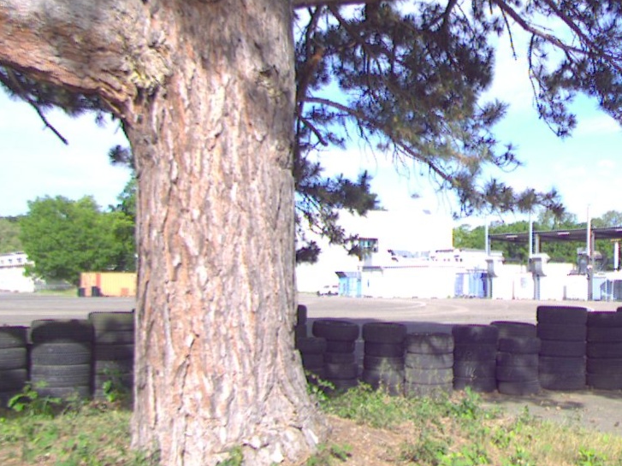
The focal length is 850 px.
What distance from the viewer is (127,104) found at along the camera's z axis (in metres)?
4.90

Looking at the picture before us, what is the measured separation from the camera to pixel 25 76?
4931mm

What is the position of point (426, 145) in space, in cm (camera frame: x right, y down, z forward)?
(105, -75, 758)

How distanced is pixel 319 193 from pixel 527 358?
3551 mm

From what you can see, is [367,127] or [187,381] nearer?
[187,381]

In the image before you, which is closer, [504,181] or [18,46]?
[18,46]

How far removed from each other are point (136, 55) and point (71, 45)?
15.2 inches

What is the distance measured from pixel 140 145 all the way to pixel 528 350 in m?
7.36

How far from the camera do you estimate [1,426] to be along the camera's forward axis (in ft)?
25.0

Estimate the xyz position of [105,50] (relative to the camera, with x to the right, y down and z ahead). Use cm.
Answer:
(-105, -92, 483)

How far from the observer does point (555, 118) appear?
463 inches

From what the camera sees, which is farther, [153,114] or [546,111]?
[546,111]

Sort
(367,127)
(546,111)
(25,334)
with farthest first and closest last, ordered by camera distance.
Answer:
(546,111) → (25,334) → (367,127)

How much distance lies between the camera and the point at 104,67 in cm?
485

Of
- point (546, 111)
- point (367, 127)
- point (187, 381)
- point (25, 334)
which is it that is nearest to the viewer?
point (187, 381)

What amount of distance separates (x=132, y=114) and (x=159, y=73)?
1.27 feet

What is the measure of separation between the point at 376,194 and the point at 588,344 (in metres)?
3.75

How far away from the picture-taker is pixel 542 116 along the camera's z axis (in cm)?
1172

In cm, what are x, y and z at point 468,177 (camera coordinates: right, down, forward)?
(153, -52, 809)

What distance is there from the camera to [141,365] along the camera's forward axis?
15.4 ft

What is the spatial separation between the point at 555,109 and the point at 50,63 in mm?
8582

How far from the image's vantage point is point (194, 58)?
4608 mm

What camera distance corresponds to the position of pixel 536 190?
8567mm
